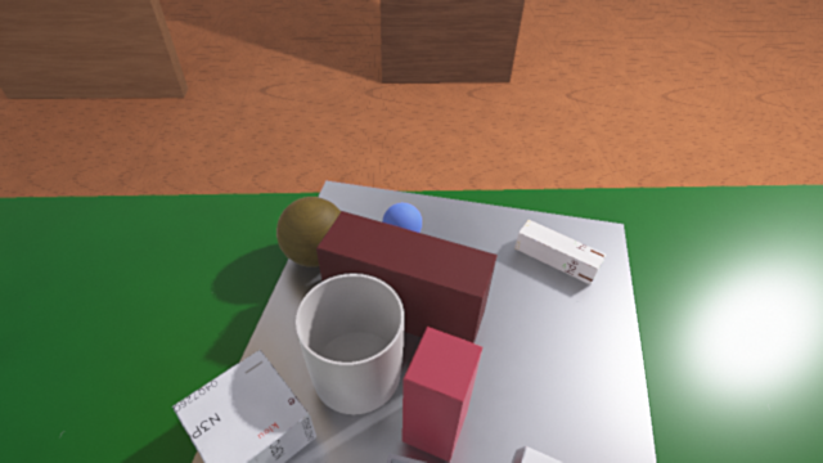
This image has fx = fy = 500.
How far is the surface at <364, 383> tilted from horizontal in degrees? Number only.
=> 89
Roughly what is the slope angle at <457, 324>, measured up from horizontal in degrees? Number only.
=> 90
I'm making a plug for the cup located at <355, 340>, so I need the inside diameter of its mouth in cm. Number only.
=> 7
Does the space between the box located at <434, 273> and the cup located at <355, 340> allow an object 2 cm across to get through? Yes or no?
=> no
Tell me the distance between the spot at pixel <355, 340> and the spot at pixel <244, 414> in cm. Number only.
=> 11
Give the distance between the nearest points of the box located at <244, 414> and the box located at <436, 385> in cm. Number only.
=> 6
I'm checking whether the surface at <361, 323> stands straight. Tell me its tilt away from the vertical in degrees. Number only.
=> 2
